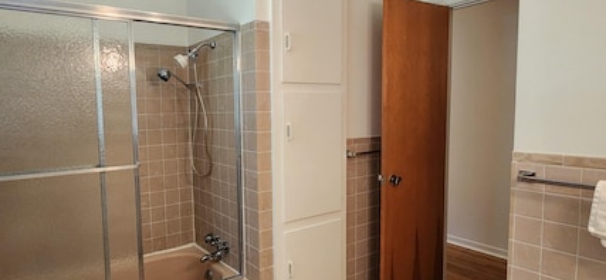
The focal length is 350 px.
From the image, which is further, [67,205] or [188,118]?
[188,118]

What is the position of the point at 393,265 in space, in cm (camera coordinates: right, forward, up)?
(58, 245, -83)

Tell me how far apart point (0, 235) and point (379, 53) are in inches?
97.8

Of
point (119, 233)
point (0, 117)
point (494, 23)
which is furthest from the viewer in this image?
point (494, 23)

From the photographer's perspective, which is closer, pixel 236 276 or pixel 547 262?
pixel 547 262

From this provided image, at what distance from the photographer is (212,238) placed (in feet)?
8.01

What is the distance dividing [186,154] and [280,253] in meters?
1.07

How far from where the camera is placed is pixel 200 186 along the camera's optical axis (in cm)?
255

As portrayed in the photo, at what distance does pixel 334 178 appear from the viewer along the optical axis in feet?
7.54

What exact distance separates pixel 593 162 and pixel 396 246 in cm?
123

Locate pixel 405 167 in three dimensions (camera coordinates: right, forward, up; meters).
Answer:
(0.65, 2.46, -0.18)

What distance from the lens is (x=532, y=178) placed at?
1646 mm

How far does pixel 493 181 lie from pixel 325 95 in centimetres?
227

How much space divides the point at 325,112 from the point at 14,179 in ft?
5.59

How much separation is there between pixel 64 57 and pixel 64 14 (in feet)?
0.66

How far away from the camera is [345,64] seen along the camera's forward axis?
2.33 m

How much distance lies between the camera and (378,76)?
102 inches

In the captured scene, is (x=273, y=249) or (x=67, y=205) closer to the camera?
(x=67, y=205)

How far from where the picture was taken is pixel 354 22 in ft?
7.92

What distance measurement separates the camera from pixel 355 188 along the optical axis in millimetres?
2478

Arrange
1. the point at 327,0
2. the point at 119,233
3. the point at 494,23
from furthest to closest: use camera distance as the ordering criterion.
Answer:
the point at 494,23 > the point at 327,0 > the point at 119,233

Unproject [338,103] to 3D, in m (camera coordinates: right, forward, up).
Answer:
(0.20, 2.29, 0.23)

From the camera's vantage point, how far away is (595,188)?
1.47 metres
